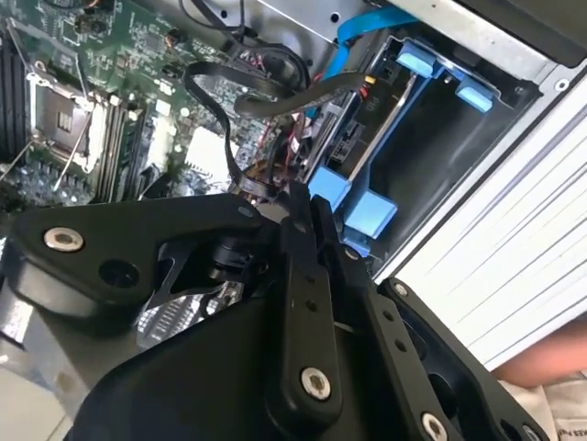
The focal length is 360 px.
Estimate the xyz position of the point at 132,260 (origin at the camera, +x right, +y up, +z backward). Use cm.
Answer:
(-3.3, -0.8, -7.4)

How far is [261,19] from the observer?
11.67 inches

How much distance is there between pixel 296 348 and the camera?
71 millimetres

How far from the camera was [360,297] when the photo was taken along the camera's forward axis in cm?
10.0

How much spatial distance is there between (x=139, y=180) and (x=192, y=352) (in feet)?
1.18

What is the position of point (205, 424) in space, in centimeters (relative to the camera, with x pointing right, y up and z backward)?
(-1.4, -3.3, -5.8)

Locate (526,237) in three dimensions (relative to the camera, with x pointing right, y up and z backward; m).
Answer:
(0.242, -0.019, -0.372)

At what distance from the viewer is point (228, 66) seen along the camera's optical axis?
30.2 centimetres

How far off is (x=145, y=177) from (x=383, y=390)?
36.8 centimetres

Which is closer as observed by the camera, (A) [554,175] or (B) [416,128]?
(B) [416,128]

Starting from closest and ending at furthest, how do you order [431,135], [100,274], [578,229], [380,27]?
[100,274], [380,27], [431,135], [578,229]

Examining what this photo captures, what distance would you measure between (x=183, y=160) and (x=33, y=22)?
0.18m

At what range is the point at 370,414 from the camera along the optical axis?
72mm

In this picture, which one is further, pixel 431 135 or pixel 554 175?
pixel 554 175

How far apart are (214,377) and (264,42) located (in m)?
0.29

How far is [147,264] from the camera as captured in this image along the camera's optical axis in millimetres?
75

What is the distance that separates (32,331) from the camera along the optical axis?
2.61 inches

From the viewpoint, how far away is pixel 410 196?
9.40 inches

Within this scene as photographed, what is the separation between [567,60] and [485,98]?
0.100 ft

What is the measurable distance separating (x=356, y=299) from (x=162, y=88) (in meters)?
0.31

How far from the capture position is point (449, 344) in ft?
0.32

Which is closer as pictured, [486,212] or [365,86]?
[365,86]

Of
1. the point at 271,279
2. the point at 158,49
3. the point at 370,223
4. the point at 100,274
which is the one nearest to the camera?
the point at 100,274
